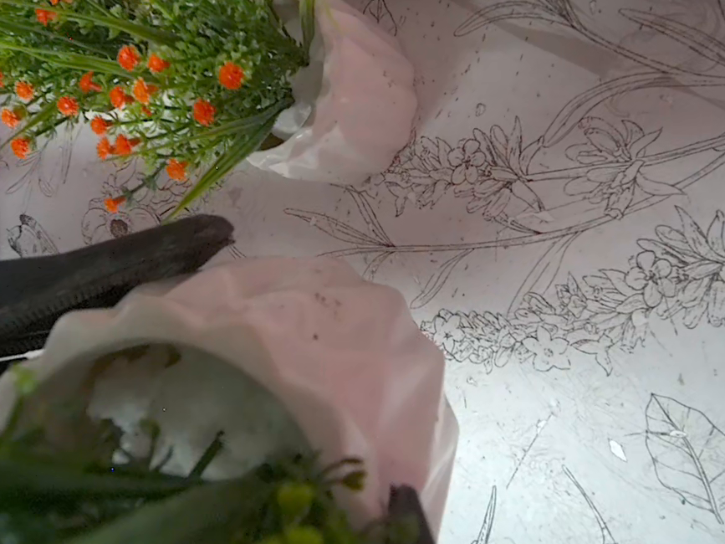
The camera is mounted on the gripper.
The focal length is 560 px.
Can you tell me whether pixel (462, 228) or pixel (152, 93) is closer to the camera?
pixel (152, 93)
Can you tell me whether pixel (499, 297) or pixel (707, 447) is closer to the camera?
pixel (707, 447)
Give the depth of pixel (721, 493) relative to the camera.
0.244 m
